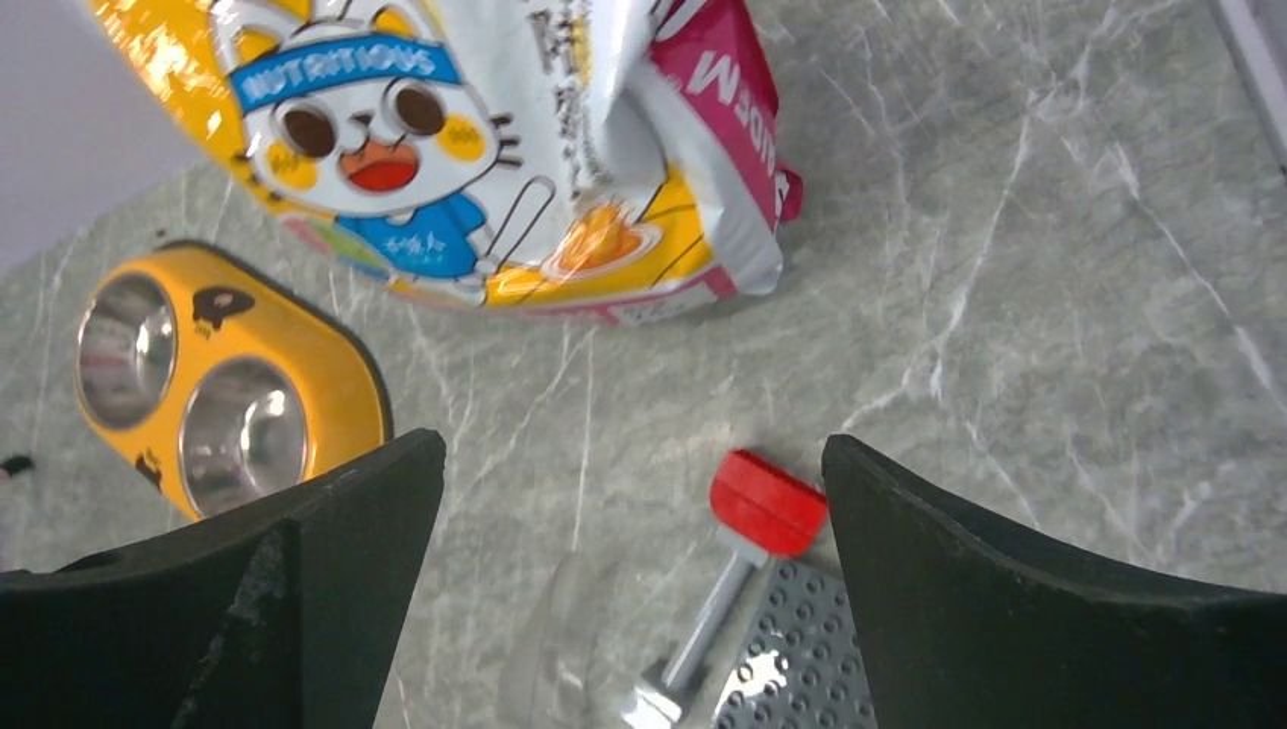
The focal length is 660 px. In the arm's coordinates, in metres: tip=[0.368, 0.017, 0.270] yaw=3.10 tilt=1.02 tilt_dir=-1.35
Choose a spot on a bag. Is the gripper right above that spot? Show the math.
Bag: pixel (507, 148)
Spot straight below the gripper: (820, 433)
Error right in the image ≈ -0.105 m
Error up in the image ≈ 0.127 m
Image right, in the arm's axes = (cos(yaw), sin(yaw)) = (cos(3.10), sin(3.10)) = (-0.999, 0.042)
Image up, in the arm's axes = (-sin(yaw), cos(yaw)) = (-0.042, -0.999)
Move = error right · image right + error up · image up = -0.105 · (-0.999, 0.042) + 0.127 · (-0.042, -0.999) = (0.100, -0.131) m
Target = tip + move = (0.368, 0.017) + (0.100, -0.131) = (0.468, -0.114) m
Distance to move = √(0.100² + (-0.131)²) = 0.165 m
Lined up (within 0.02 m)? 0.165 ≥ 0.02, so no
